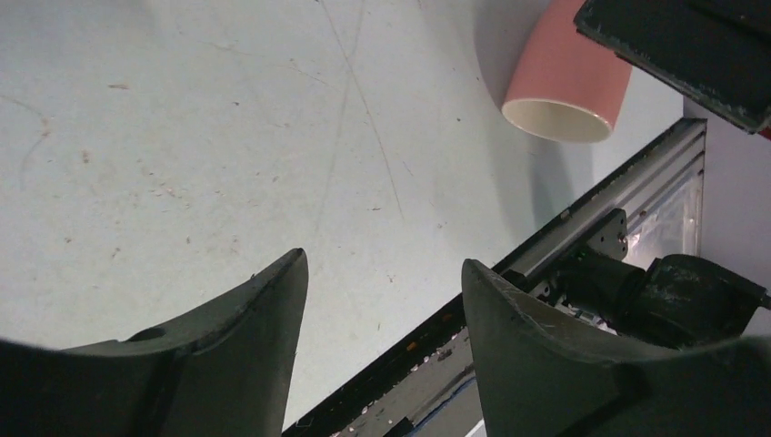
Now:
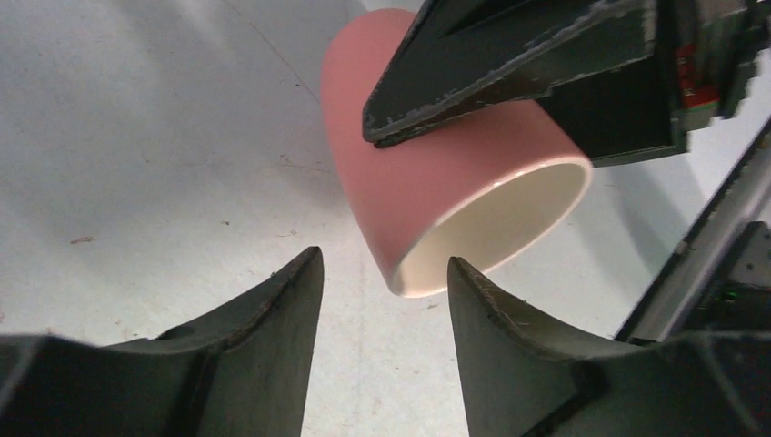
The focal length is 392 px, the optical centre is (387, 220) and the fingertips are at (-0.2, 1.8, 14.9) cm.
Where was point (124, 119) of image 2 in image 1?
out of view
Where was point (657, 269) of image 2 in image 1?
[542, 224]
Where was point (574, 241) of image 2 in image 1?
[490, 187]
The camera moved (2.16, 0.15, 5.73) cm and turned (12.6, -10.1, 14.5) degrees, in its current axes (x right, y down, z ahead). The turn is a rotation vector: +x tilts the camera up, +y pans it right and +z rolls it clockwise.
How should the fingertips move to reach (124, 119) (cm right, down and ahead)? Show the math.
Same point in image 1: out of view, so can't triangulate
Estimated depth ≈ 16.6 cm
Right of the camera ≈ -11.3 cm
Down from the camera ≈ -4.3 cm
From the fingertips = (right, down, depth) - fingertips = (-11.3, -4.3, 16.6) - (-0.2, 1.8, 14.9) = (-11.1, -6.1, 1.7) cm
Between the fingers? no
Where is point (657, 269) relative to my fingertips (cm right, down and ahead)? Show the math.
Same point in image 1: (542, 224)
Lens distortion: small, but the parallax is too slight for a reliable depth
Estimated depth ≈ 29.4 cm
Right of the camera ≈ 20.5 cm
Down from the camera ≈ 3.7 cm
From the fingertips = (right, down, depth) - fingertips = (20.5, 3.7, 29.4) - (-0.2, 1.8, 14.9) = (20.7, 1.9, 14.5) cm
Between the fingers? no
